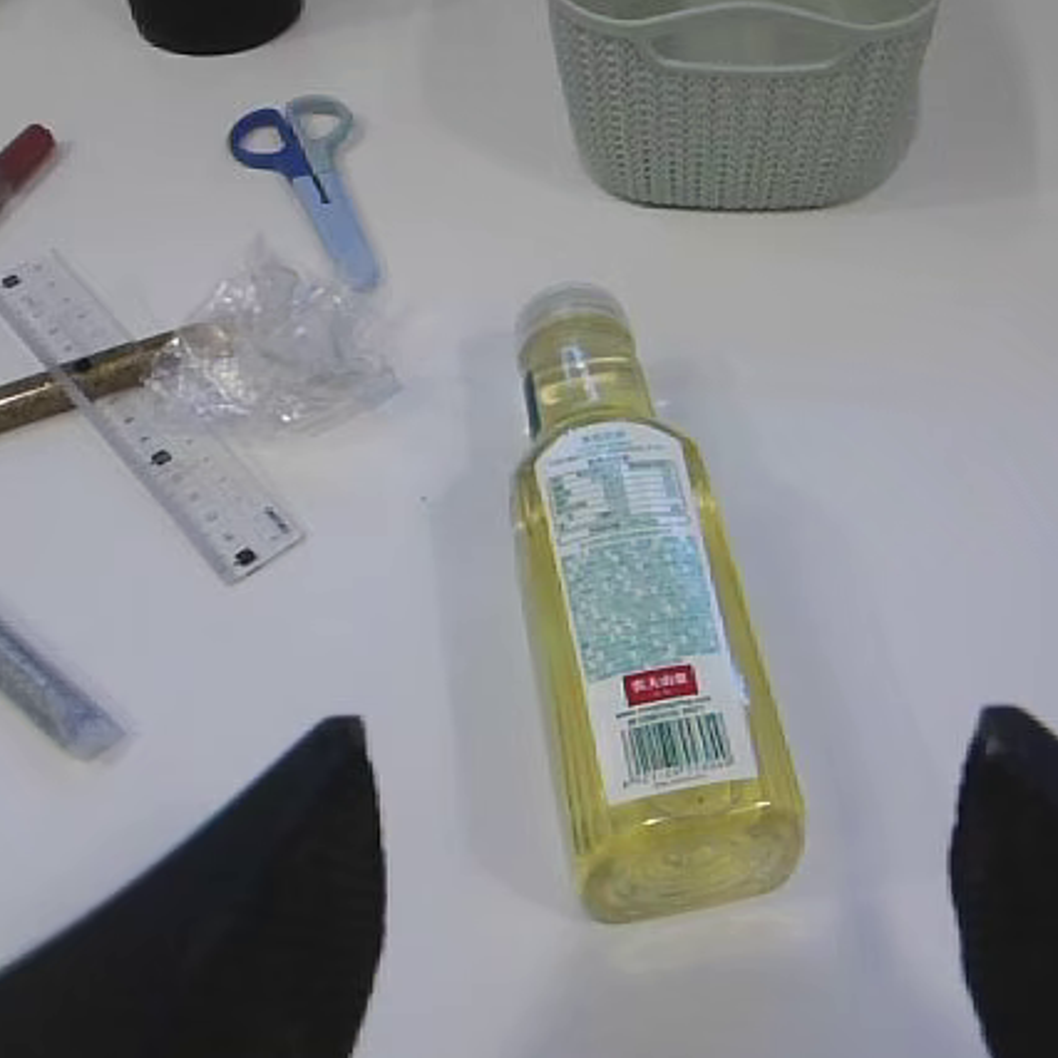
Can you estimate how wide the yellow bottle at <634, 614> actually is?
=> Roughly 6.0 cm
Next, the distance between the crumpled plastic sheet at <276, 341> and the green woven basket at <746, 68>.
=> Roughly 19.8 cm
